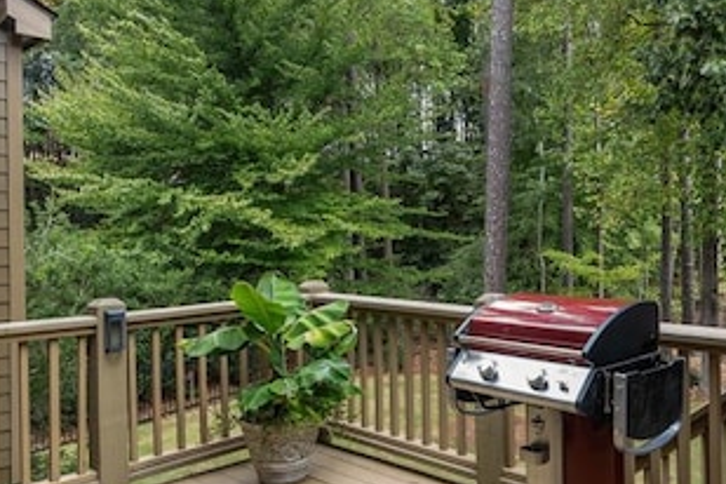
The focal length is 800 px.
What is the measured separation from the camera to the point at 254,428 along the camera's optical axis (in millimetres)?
3911

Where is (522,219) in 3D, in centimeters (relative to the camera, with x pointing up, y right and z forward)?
(37, 264, 1284)

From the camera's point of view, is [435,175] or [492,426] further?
[435,175]

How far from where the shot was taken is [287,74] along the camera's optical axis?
918cm

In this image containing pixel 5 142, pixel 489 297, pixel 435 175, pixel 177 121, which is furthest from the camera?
pixel 435 175

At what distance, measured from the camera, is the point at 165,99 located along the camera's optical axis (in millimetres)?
9019

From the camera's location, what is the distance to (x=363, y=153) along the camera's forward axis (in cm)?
1027

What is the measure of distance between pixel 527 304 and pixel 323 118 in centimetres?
688

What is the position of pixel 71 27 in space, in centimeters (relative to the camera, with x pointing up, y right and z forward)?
(386, -511, 1508)

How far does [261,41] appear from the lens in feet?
30.1

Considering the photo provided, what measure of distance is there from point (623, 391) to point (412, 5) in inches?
380

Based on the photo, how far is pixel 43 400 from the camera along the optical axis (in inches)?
337

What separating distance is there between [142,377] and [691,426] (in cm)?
733

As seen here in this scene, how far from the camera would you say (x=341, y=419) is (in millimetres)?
4497

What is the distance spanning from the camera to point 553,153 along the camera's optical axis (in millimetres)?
11874

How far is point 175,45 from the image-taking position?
29.4 ft

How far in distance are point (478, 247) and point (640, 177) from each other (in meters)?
3.81

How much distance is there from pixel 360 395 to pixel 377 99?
6177 mm

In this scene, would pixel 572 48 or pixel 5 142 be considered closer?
pixel 5 142

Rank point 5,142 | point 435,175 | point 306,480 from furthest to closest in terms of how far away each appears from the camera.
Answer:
point 435,175
point 5,142
point 306,480

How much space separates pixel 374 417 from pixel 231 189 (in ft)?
17.9

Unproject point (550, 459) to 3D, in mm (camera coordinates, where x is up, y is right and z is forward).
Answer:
(-697, 607, 2520)

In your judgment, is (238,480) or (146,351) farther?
(146,351)
